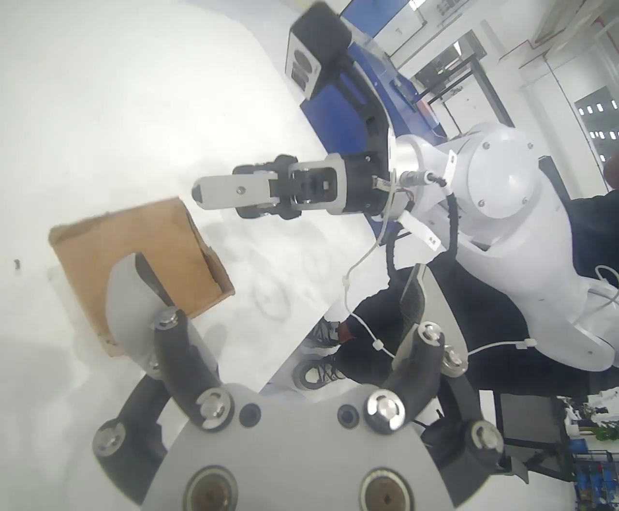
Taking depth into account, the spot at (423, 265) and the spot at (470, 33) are 7480 mm apart.
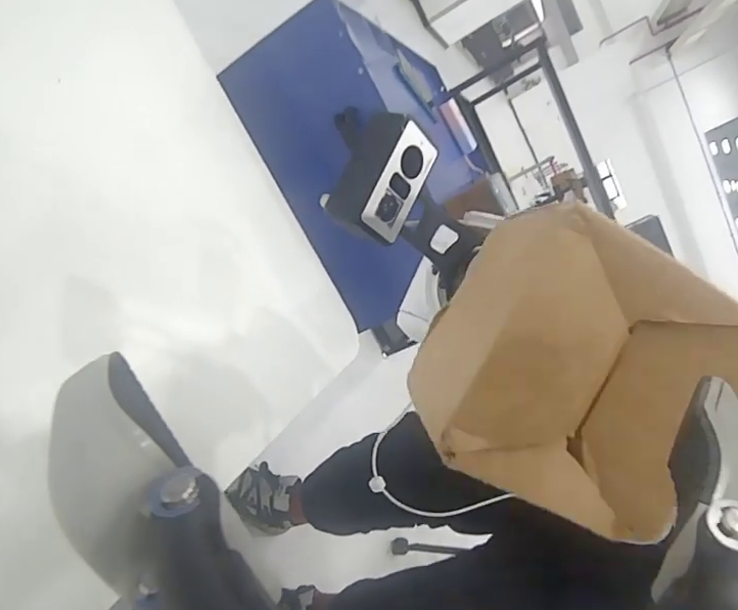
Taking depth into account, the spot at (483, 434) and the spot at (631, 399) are 43 mm apart.
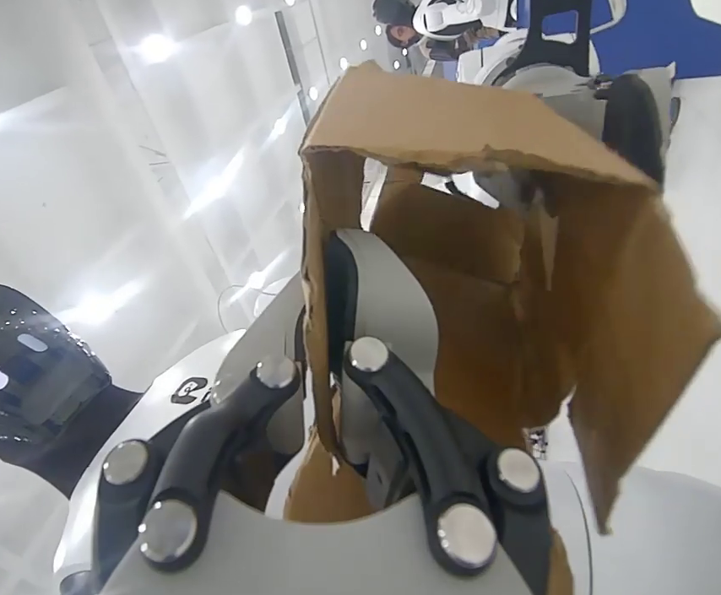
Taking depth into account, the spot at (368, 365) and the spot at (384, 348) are 6 mm apart.
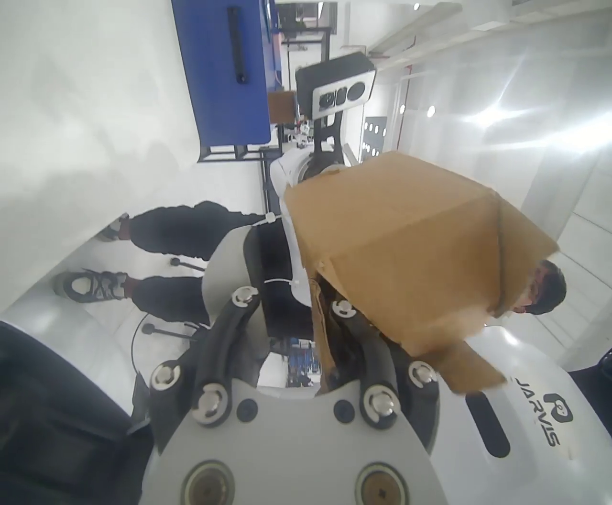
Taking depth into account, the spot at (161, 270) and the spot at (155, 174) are 1274 mm apart.
